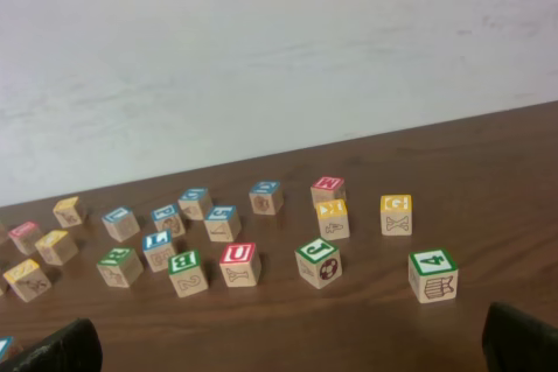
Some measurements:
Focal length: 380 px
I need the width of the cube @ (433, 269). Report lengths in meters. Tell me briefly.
To fit around the cube @ (433, 269), the fingers should spread 0.035 m.

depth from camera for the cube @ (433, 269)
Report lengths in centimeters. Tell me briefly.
Seen from the camera, the cube @ (433, 269) lies at a depth of 29.7 cm.

